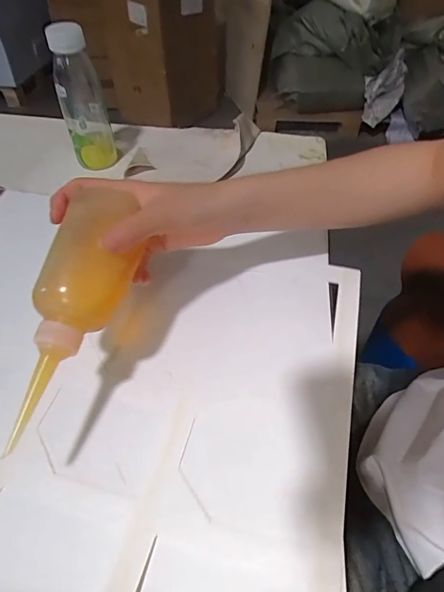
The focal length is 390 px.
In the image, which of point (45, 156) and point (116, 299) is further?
point (45, 156)

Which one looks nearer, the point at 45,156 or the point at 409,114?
the point at 45,156

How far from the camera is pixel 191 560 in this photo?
9.84 inches

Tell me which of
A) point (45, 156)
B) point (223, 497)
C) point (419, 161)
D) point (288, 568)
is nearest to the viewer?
point (288, 568)

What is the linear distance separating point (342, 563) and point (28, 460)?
0.756ft

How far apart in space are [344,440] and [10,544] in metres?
0.242

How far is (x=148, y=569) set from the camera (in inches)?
9.75

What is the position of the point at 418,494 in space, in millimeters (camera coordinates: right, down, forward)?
(150, 152, 299)

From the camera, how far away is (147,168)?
1.772 ft

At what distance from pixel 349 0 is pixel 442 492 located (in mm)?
2410

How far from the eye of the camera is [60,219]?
0.298 meters

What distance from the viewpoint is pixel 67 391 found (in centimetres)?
33.5

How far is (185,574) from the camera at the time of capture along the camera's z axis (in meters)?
0.246

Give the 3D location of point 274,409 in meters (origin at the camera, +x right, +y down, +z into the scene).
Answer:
(0.041, 0.090, 0.310)

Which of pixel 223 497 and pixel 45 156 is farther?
pixel 45 156

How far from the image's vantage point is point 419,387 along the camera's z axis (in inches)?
14.60

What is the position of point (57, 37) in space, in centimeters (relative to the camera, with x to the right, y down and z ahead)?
(-18.0, -28.3, 43.4)

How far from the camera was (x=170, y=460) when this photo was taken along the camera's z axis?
293 mm

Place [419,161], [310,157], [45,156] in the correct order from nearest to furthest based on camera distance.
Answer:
[419,161] → [310,157] → [45,156]

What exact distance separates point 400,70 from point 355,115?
29.5 centimetres

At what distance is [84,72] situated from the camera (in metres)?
0.476

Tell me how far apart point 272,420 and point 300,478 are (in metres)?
0.046

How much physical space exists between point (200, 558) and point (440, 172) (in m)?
0.370
